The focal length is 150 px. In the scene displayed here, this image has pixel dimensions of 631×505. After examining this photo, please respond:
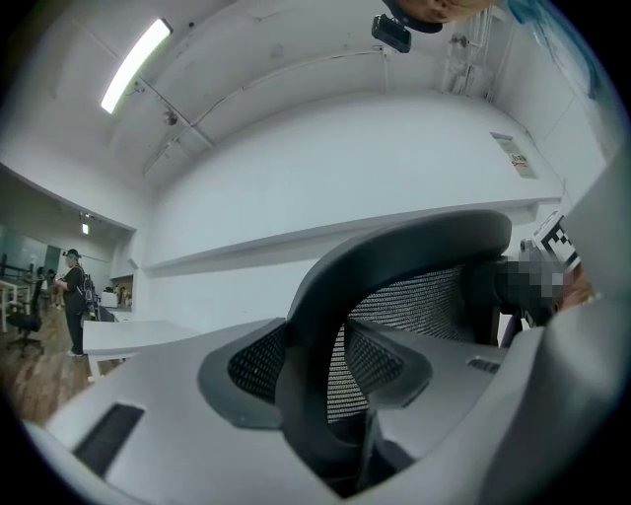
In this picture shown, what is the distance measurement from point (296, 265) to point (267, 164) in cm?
87.4

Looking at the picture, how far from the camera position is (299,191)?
3.100 ft

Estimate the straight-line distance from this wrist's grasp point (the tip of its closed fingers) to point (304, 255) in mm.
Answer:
870

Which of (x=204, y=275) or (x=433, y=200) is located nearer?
(x=433, y=200)

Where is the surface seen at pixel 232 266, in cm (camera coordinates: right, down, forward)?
(-68.2, 14.5, 112.7)

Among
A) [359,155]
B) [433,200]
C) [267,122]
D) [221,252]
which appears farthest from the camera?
[267,122]

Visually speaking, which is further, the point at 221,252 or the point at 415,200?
the point at 221,252

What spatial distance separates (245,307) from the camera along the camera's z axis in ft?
3.280

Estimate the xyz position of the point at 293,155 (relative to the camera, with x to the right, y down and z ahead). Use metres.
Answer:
(-0.174, -0.742, 1.058)

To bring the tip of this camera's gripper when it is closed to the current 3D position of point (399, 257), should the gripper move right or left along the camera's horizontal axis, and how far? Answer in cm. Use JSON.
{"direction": "right", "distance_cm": 4.2}

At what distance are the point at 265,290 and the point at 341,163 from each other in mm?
1016

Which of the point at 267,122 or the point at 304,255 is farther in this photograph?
the point at 267,122

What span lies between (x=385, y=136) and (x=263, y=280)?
138.1 centimetres

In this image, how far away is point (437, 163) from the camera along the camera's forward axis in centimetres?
73.5

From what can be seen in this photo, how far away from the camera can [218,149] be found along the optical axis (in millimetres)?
1493

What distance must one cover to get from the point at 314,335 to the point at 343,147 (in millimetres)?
1188

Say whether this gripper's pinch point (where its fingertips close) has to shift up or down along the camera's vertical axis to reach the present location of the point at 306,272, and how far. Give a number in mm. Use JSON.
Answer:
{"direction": "down", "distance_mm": 97}

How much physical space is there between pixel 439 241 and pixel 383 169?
3.163ft

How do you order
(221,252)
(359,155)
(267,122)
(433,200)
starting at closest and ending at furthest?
(433,200) → (359,155) → (221,252) → (267,122)

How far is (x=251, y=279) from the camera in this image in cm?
104.4

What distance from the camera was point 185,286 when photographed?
49.80 inches

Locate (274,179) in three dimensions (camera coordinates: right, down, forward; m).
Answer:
(-0.307, -0.529, 1.042)

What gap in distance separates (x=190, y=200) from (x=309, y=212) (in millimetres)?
1500

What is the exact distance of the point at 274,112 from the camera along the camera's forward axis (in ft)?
4.412

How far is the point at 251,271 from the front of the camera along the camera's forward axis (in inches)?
41.75

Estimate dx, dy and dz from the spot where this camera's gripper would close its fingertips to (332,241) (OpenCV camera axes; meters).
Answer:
(0.103, -0.105, 0.837)

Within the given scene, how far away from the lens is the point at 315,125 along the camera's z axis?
110.0cm
